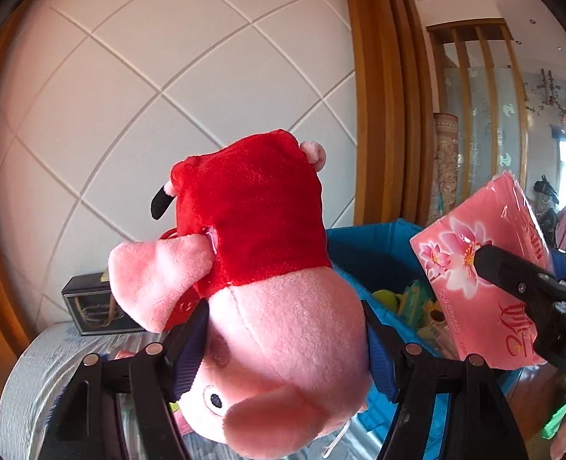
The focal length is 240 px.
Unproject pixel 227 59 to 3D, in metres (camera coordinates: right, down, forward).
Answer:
(-0.184, -0.579, 0.622)

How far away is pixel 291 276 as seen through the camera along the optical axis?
91mm

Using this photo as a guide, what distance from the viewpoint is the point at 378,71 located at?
0.758m

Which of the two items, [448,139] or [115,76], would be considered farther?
[448,139]

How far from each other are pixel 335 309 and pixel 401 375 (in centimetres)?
3.7

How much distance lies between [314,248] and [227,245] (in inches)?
1.52

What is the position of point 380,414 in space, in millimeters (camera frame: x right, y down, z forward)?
(146, 272, 245)

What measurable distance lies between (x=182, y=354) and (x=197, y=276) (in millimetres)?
34

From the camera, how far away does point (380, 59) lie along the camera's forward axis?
0.744 metres

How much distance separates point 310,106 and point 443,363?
90.6cm

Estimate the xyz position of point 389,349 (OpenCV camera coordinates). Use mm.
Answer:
(39, 42, 70)

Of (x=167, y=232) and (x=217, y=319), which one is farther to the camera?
(x=167, y=232)

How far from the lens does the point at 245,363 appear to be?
0.252 ft

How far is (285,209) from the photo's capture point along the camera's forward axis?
10.6cm

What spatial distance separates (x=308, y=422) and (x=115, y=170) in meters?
0.775

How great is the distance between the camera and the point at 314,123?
830 mm

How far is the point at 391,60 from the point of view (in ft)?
2.385

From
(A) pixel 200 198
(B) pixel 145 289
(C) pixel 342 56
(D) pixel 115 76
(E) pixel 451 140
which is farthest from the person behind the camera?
(E) pixel 451 140

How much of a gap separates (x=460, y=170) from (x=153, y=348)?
171.4cm

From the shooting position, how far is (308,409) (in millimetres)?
63

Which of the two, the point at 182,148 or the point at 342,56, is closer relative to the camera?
the point at 182,148

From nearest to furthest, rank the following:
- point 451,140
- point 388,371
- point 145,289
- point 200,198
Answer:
point 388,371 → point 145,289 → point 200,198 → point 451,140

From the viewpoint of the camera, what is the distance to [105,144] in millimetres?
532
